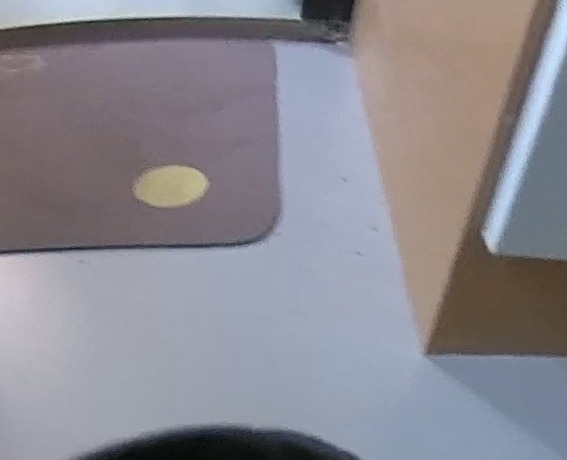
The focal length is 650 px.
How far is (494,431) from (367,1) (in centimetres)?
44.5

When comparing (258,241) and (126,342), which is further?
(258,241)

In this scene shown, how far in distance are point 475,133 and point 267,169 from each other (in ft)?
0.78

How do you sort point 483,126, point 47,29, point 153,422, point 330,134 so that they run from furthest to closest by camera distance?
point 47,29 > point 330,134 > point 153,422 > point 483,126

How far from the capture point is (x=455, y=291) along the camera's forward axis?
325mm

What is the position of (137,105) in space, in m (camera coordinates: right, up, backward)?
(-0.137, 0.119, -0.584)

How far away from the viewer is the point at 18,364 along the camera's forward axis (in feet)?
1.14

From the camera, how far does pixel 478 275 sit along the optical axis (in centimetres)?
31.9

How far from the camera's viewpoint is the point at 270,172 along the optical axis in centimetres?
50.3

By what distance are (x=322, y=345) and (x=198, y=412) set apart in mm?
84

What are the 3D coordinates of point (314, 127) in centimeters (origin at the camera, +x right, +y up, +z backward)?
(2.5, 9.1, -56.4)

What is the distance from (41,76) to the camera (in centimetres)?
63.3

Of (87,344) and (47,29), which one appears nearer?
(87,344)

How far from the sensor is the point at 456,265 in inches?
12.34

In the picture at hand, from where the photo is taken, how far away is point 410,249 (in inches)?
15.50

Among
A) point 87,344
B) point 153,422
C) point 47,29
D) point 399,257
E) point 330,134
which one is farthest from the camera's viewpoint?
point 47,29

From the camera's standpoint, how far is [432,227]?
0.35 meters

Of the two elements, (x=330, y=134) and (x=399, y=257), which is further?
(x=330, y=134)

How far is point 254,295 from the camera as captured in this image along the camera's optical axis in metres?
0.40

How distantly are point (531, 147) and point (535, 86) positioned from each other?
26mm

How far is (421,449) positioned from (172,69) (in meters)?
0.47

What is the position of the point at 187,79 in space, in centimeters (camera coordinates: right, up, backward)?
(-9.7, 15.1, -62.5)

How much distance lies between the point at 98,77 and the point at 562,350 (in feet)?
1.66
